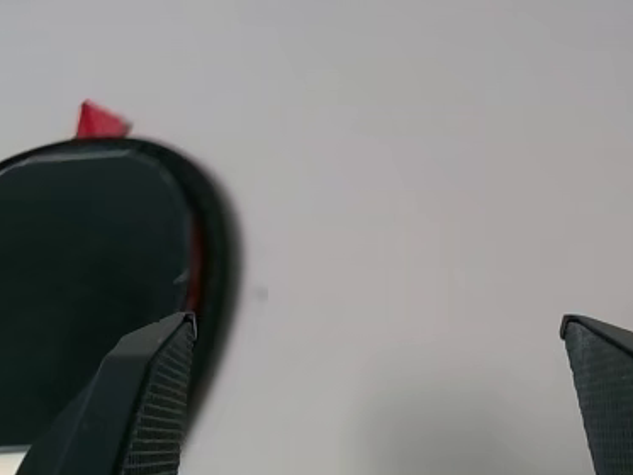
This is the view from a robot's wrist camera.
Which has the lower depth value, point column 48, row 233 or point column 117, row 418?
Point column 117, row 418, by the look of it.
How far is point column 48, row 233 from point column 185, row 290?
I'd say 8.1 cm.
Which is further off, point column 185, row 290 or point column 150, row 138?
I'd go with point column 150, row 138.
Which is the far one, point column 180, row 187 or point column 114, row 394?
Point column 180, row 187 is the farther one.
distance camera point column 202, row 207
27.6 cm.
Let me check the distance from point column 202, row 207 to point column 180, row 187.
1.5 cm or so.
